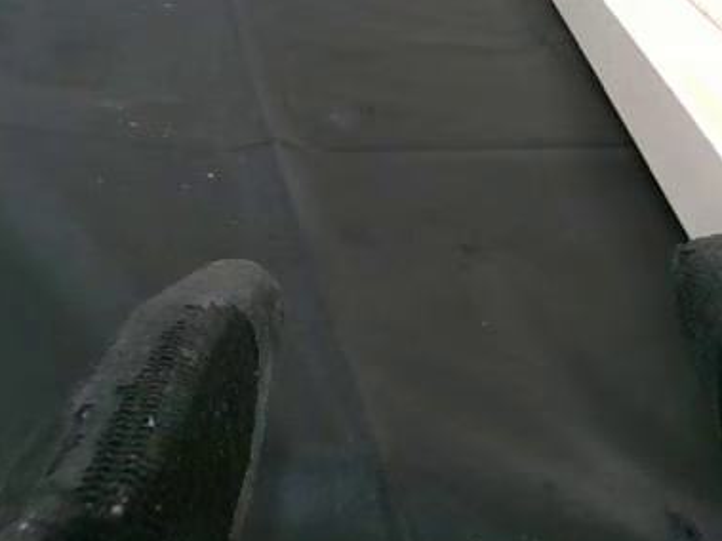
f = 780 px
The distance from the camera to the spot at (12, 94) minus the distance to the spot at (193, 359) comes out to 261 millimetres.
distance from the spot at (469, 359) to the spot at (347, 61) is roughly 204 millimetres
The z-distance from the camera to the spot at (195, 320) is 79 millimetres.
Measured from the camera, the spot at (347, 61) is 389 millimetres away.
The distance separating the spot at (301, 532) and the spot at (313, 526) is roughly 3 millimetres.
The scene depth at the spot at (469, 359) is 240 millimetres.
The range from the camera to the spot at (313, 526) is 194 millimetres.
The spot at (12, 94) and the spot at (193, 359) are 304 millimetres apart.
